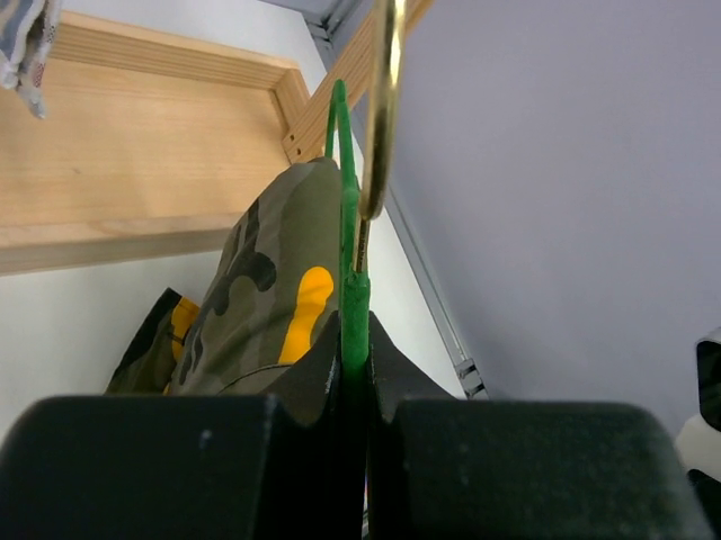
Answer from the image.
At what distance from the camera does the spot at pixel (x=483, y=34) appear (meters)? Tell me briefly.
About 0.619 m.
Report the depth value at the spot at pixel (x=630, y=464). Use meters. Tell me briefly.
I'd estimate 0.031 m.
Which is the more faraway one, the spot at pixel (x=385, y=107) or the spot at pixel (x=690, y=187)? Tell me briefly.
Probably the spot at pixel (x=690, y=187).
